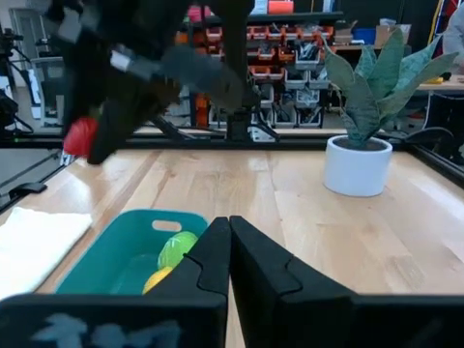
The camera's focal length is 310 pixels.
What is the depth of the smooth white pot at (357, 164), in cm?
51.2
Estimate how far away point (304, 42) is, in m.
2.095
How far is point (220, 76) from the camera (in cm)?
19.1
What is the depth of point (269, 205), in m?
0.490
